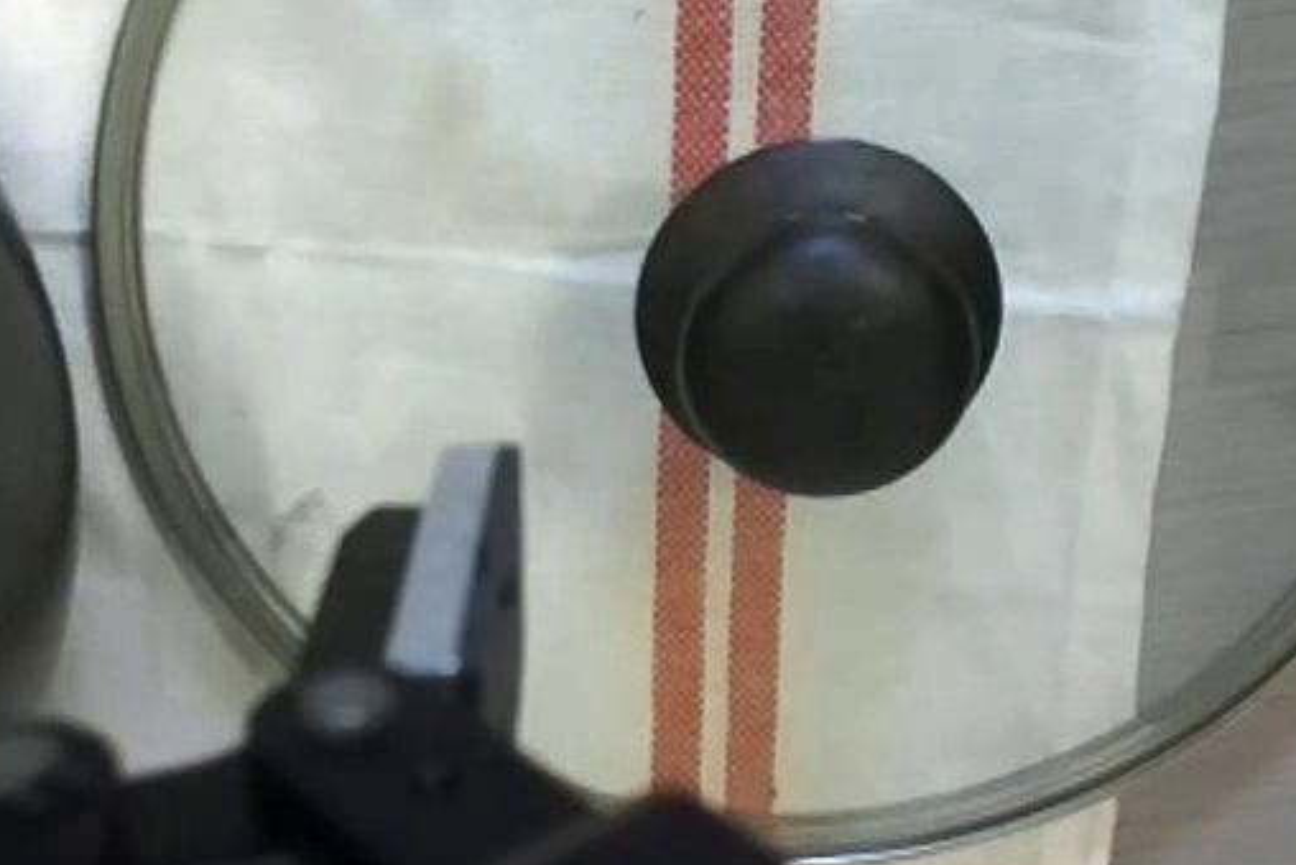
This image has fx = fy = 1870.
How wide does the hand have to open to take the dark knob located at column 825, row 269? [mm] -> 53 millimetres
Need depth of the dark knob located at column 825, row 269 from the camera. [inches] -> 10.6 inches
